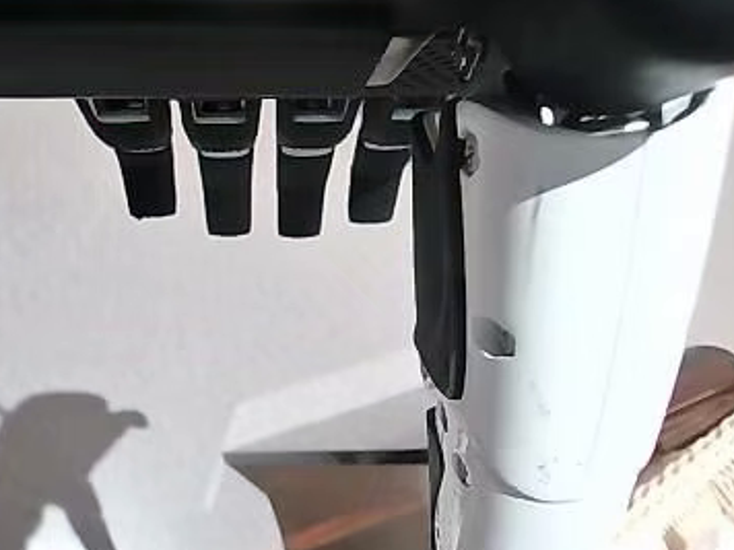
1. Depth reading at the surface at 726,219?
1305 mm
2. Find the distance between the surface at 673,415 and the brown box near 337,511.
357 mm
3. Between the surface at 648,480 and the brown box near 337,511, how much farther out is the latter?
324 mm
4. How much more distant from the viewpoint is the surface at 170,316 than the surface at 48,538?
143 mm
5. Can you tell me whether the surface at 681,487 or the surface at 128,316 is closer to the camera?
The surface at 681,487
